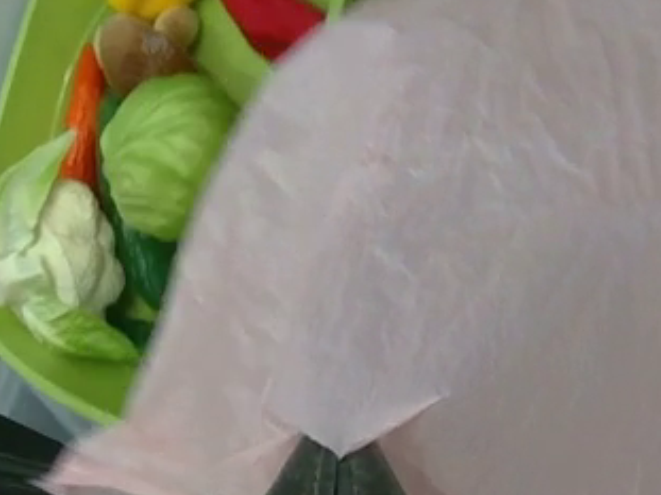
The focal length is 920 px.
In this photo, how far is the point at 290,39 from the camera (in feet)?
1.844

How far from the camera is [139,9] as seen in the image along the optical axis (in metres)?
0.646

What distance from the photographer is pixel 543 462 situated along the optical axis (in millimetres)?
146

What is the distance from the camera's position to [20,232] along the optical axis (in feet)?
1.928

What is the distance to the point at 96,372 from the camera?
24.08 inches

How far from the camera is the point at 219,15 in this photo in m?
0.646

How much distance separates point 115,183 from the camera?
565mm

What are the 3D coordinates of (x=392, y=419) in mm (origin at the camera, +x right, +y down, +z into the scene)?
(10, 27, 143)

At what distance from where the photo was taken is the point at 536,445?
147 millimetres

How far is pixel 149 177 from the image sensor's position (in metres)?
0.547
